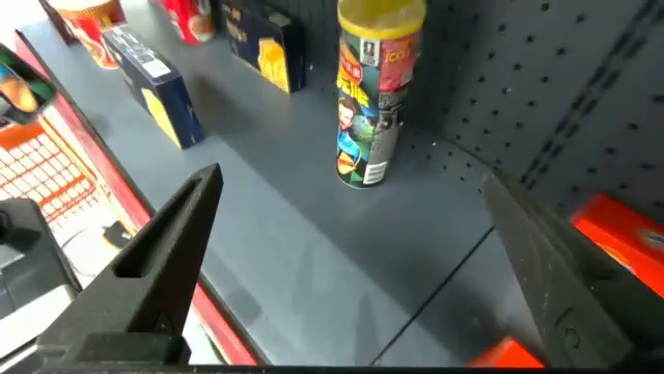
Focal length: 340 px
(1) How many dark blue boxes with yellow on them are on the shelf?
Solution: There are two dark blue boxes with yellow on them.
(2) Can you tell how far the spot at pixel column 367, row 124 is from the camera? Reply in plain English.
Solution: The spot at pixel column 367, row 124 has a depth from the camera of 33.6 centimetres.
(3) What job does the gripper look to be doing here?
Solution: It looks like it's picking or stocking packaged goods on a store-style shelf.
(4) Which is the more distant of the orange cart basket at column 43, row 170 and the spot at column 379, row 94? Reply in plain English.
Solution: Comparing the orange cart basket at column 43, row 170 with the spot at column 379, row 94, the object at greater depth is the orange cart basket.
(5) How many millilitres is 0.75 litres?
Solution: 0.75 litres is 750 millilitres.
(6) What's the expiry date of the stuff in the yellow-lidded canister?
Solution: I can't tell the expiry date from this photo.
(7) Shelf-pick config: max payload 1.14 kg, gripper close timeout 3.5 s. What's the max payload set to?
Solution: 1.14 kg.
